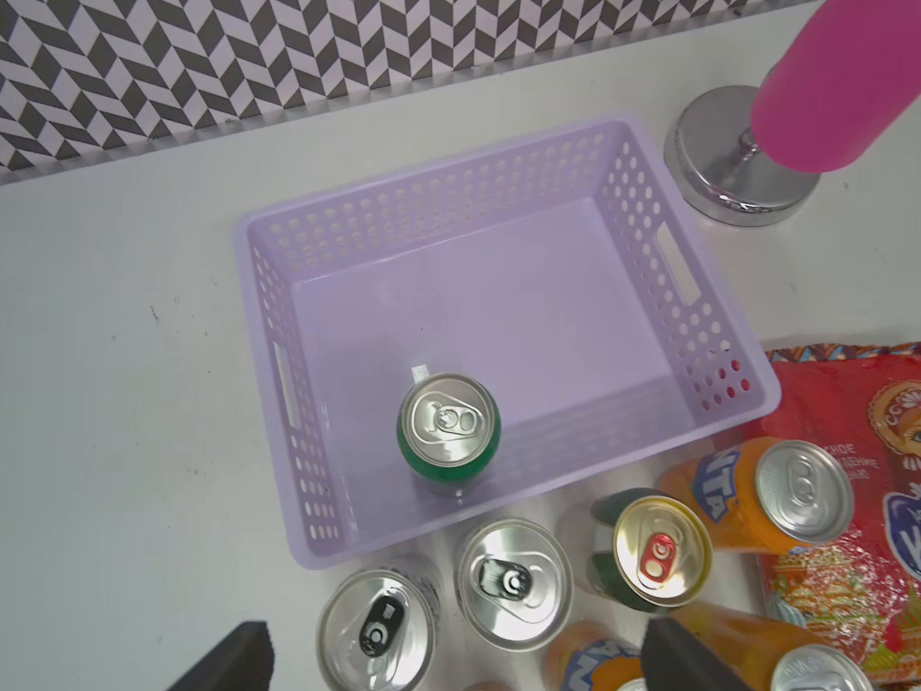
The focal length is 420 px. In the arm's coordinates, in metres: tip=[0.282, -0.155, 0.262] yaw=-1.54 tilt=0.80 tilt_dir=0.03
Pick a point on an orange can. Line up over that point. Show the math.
Orange can: pixel (767, 493)
Spot straight below the gripper: (432, 567)
Error right in the image ~ 0.189 m
Error up in the image ~ 0.042 m
Image right, in the arm's axes = (cos(yaw), sin(yaw)) = (cos(-1.54), sin(-1.54)) = (0.031, -1.000)
Image up, in the arm's axes = (-sin(yaw), cos(yaw)) = (1.000, 0.031)
Move = error right * image right + error up * image up = 0.189 * (0.031, -1.000) + 0.042 * (1.000, 0.031) = (0.048, -0.188) m
New position = tip + move = (0.282, -0.155) + (0.048, -0.188) = (0.330, -0.343) m
Distance to move = sqrt(0.048**2 + (-0.188)**2) = 0.194 m
Lined up before moving (within 0.02 m)? 0.194 >= 0.02, so no
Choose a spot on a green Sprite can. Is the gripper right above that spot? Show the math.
Green Sprite can: pixel (448, 420)
Spot straight below the gripper: (432, 567)
Error right in the image ~ 0.010 m
Error up in the image ~ 0.081 m
Image right, in the arm's axes = (cos(yaw), sin(yaw)) = (cos(-1.54), sin(-1.54)) = (0.031, -1.000)
Image up, in the arm's axes = (-sin(yaw), cos(yaw)) = (1.000, 0.031)
Move = error right * image right + error up * image up = 0.010 * (0.031, -1.000) + 0.081 * (1.000, 0.031) = (0.081, -0.007) m
New position = tip + move = (0.282, -0.155) + (0.081, -0.007) = (0.363, -0.162) m
Distance to move = sqrt(0.081**2 + (-0.007)**2) = 0.081 m
Lined up (within 0.02 m)? 0.081 >= 0.02, so no
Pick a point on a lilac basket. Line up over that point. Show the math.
Lilac basket: pixel (519, 265)
Spot straight below the gripper: (432, 567)
Error right in the image ~ 0.086 m
Error up in the image ~ 0.253 m
Image right, in the arm's axes = (cos(yaw), sin(yaw)) = (cos(-1.54), sin(-1.54)) = (0.031, -1.000)
Image up, in the arm's axes = (-sin(yaw), cos(yaw)) = (1.000, 0.031)
Move = error right * image right + error up * image up = 0.086 * (0.031, -1.000) + 0.253 * (1.000, 0.031) = (0.256, -0.078) m
New position = tip + move = (0.282, -0.155) + (0.256, -0.078) = (0.538, -0.233) m
Distance to move = sqrt(0.256**2 + (-0.078)**2) = 0.268 m
Lined up before moving (within 0.02 m)? 0.268 >= 0.02, so no
